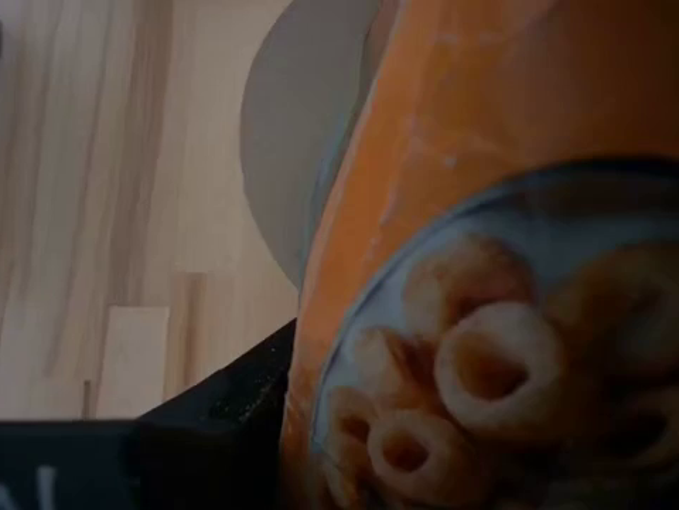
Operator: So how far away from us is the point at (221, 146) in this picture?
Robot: approximately 14 inches
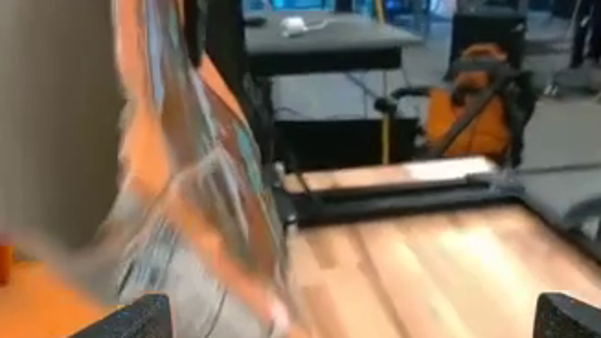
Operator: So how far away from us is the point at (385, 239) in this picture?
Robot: approximately 28 inches
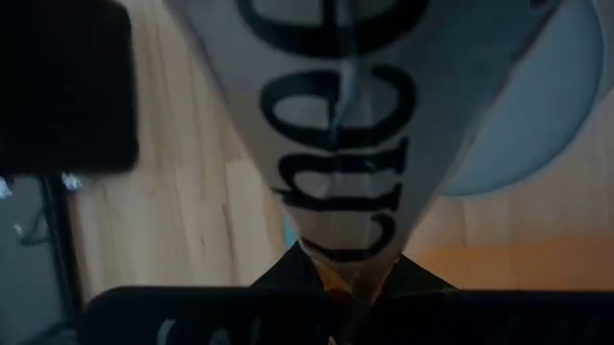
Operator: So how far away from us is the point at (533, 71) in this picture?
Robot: approximately 12 inches
